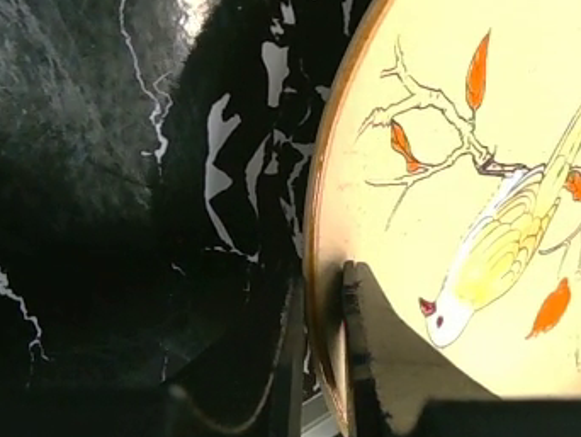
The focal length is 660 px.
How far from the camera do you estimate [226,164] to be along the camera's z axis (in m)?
0.147

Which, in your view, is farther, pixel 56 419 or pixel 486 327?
pixel 486 327

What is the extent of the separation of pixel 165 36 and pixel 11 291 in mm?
56

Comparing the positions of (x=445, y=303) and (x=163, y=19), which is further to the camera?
(x=445, y=303)

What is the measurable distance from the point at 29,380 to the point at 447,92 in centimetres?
11.6

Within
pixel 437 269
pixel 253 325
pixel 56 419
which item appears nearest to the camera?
pixel 56 419

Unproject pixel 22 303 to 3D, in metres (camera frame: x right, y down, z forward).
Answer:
(-0.049, 0.016, 0.126)

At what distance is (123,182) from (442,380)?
0.255 feet

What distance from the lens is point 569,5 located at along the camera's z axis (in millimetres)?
189

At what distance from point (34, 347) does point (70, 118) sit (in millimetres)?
44

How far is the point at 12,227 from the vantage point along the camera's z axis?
122 millimetres

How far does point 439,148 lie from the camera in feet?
0.564

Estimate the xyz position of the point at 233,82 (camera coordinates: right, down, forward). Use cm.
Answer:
(-1.2, -2.9, 14.3)

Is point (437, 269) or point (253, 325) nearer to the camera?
point (253, 325)

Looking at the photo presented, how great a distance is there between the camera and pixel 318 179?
0.125 metres

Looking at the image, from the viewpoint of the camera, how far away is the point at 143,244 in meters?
0.139

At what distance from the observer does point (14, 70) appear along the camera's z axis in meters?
0.116

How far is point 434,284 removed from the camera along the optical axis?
0.612 ft

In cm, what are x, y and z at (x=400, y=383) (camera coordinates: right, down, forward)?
(1.4, 2.0, 8.2)

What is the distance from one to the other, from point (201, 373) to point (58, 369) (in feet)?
0.191

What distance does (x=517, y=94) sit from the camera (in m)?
0.190

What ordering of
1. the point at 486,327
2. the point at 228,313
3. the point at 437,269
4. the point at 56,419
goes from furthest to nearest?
the point at 486,327, the point at 437,269, the point at 228,313, the point at 56,419

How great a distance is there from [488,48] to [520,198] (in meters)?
0.055
